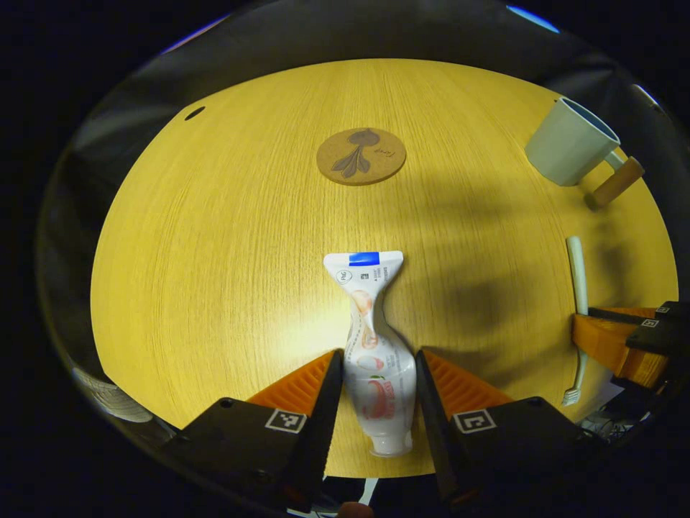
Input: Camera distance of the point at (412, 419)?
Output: That's 11.1 centimetres.
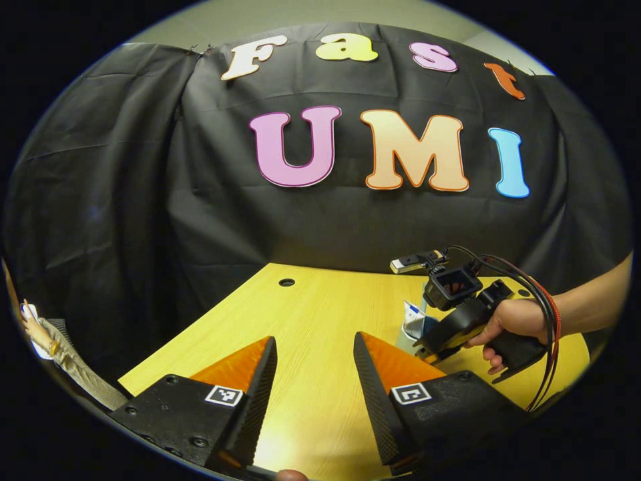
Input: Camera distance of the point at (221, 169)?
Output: That's 68.0 centimetres.
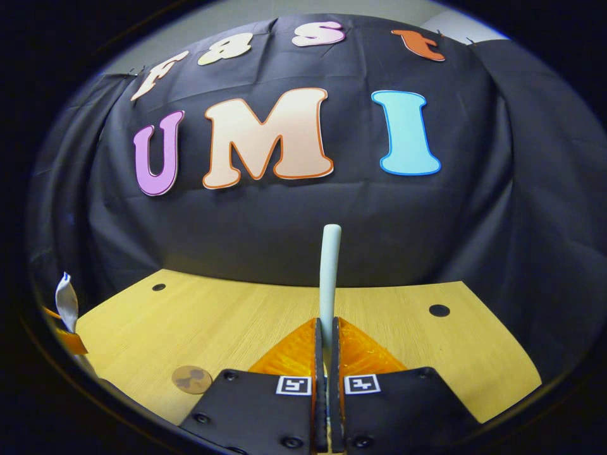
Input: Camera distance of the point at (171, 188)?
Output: That's 52.4 centimetres.
